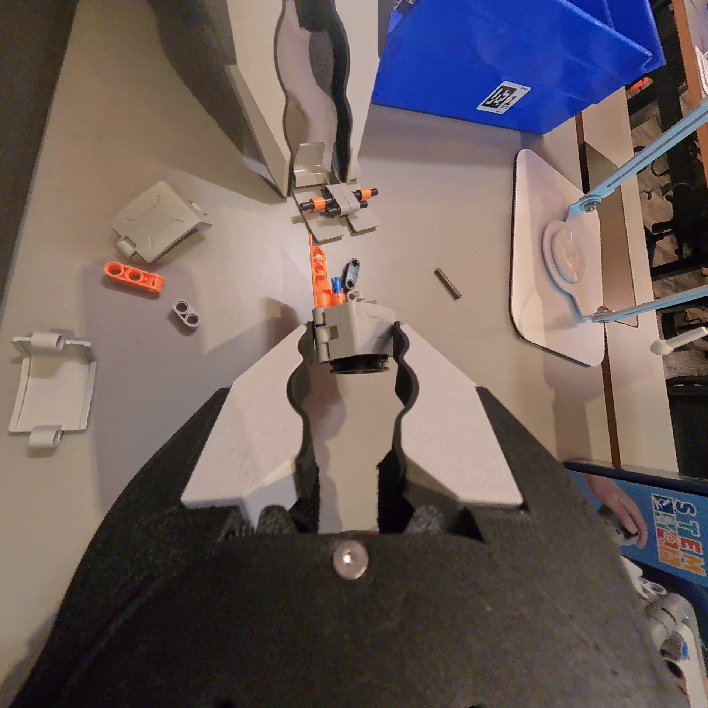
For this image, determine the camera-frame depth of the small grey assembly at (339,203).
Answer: 197 mm
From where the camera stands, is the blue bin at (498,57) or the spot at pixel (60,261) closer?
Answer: The spot at pixel (60,261)
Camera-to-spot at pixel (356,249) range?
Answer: 215 mm
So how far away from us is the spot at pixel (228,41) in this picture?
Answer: 131 mm
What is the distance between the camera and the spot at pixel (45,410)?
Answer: 126 mm
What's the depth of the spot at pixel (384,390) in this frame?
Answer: 211 mm
